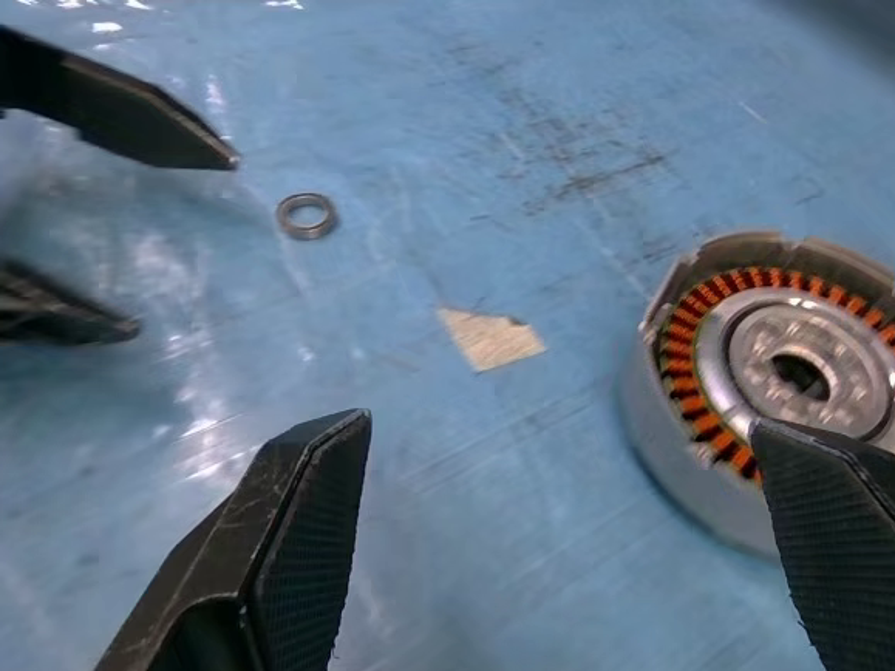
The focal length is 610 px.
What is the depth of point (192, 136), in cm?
19.5
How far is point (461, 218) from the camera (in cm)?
22.8
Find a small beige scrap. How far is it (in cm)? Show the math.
Location: (489, 340)
Edges: (453, 338), (543, 351)
Span in the image = √((543 − 453)² + (351 − 338)²) = 91 px
Actual span ≈ 2.9 cm
Depth = focal length × actual span / span in the image = 610 × 2.9 / 91 = 19.4 cm
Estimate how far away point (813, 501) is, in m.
0.084
